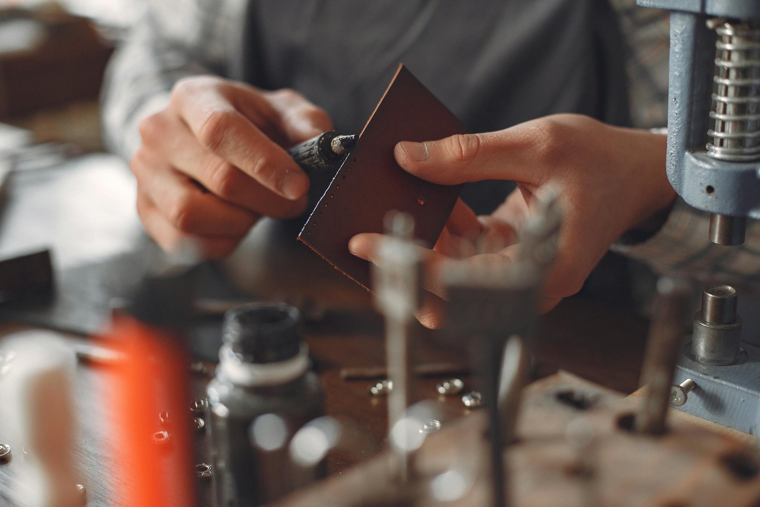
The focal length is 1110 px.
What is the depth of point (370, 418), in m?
0.607
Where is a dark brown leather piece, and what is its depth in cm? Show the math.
Position in the image: (384, 178)
Opposite edges: (336, 267), (432, 93)
Apparent size = sqrt((432 - 336)^2 + (267 - 93)^2) = 199 px
Actual size ≈ 10.5 cm
Distance = focal length * actual size / apparent size = 1110 * 10.5 / 199 = 58.6 cm
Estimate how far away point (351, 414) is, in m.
0.611
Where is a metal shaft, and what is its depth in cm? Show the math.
Position in the image: (397, 328)
Opposite edges: (397, 214), (400, 480)
Apparent size = sqrt((400 - 397)^2 + (480 - 214)^2) = 266 px
Actual size ≈ 9.8 cm
Distance = focal length * actual size / apparent size = 1110 * 9.8 / 266 = 40.9 cm
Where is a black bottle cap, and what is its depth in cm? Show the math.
Position in the image: (263, 331)
Opposite edges: (222, 330), (302, 333)
Apparent size = sqrt((302 - 222)^2 + (333 - 330)^2) = 80 px
Actual size ≈ 3.2 cm
Distance = focal length * actual size / apparent size = 1110 * 3.2 / 80 = 44.4 cm
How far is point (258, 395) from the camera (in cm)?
44.8
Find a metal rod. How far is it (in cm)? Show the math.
Position in the image: (662, 354)
Opposite edges: (648, 433), (674, 280)
Apparent size = sqrt((674 - 648)^2 + (433 - 280)^2) = 155 px
Actual size ≈ 5.9 cm
Distance = focal length * actual size / apparent size = 1110 * 5.9 / 155 = 42.3 cm
